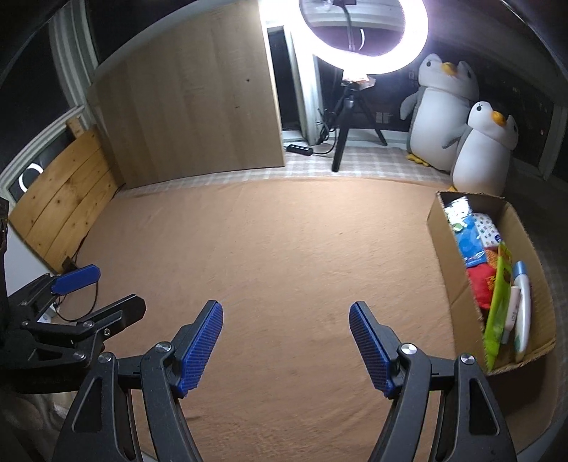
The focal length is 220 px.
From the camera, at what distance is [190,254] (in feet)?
1.165

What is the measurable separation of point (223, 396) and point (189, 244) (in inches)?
10.36

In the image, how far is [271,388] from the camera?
0.209 metres

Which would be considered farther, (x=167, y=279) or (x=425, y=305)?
(x=167, y=279)

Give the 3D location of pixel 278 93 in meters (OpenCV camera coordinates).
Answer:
(-0.018, -0.397, 0.466)

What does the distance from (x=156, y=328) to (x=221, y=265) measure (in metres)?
0.147

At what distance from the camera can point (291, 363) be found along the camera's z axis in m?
0.226

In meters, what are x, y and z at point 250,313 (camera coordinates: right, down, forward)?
(-0.045, 0.086, 0.272)

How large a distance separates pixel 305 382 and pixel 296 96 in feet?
1.841

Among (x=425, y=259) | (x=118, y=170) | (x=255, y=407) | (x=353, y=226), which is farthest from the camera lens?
(x=118, y=170)

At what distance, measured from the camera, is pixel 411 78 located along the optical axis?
0.342 m

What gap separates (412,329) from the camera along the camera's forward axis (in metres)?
0.219

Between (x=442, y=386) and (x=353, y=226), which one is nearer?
(x=442, y=386)

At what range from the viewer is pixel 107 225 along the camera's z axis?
0.489m

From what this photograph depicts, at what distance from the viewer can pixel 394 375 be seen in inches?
2.32

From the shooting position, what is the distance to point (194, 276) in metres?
0.325

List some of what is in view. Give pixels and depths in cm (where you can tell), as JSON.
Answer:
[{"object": "open box", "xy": [440, 227], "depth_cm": 25.5}, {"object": "green packet", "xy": [498, 306]}, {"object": "tan blanket", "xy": [269, 248], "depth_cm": 33.4}, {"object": "tripod", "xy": [346, 121], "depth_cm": 38.2}, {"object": "red pouch", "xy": [479, 284]}, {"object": "pale blue cap", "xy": [520, 269]}]

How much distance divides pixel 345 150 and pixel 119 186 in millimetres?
771
